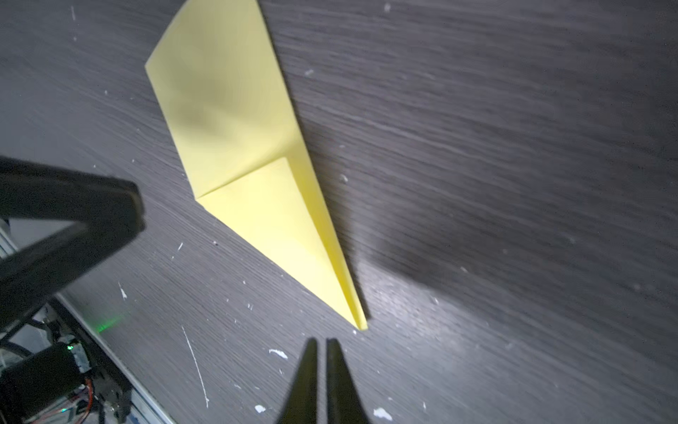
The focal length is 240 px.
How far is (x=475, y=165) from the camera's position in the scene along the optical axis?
0.321 feet

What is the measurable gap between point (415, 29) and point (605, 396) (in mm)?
157

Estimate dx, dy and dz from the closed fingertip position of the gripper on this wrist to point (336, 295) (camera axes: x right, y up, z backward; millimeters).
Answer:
(7, 6, -42)

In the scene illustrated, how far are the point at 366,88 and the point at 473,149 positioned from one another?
0.05m

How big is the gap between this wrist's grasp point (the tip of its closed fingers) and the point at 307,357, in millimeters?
15

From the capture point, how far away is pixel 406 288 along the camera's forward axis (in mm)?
120

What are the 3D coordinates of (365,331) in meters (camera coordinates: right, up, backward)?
(0.022, -0.063, -0.135)

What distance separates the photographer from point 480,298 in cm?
10.6

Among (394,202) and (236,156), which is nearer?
(394,202)

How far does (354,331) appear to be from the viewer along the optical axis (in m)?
0.14

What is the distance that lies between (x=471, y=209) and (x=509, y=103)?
4.0cm

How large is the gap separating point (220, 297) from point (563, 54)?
22.3 cm

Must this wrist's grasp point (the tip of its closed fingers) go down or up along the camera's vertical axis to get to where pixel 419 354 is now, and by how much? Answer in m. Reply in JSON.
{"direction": "down", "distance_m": 0.019}

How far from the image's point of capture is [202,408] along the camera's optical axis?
0.23 m

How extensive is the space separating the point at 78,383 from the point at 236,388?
268 millimetres

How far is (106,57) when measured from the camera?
190 millimetres

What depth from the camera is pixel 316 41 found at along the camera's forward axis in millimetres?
116

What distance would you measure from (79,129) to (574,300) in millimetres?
378

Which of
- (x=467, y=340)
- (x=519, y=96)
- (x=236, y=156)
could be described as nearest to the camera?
(x=519, y=96)

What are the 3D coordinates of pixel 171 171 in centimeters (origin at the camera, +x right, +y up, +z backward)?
(-11.8, 3.0, -18.2)

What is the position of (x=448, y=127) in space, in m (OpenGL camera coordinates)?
(0.052, 0.034, -0.099)

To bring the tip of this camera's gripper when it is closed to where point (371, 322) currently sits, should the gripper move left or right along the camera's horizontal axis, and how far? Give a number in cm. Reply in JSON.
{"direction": "right", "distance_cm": 2.7}

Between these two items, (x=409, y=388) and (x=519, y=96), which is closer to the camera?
(x=519, y=96)

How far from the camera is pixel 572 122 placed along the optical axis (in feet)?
0.27

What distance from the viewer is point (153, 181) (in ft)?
0.64

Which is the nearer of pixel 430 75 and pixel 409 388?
pixel 430 75

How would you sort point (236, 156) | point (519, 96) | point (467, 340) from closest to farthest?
point (519, 96), point (467, 340), point (236, 156)
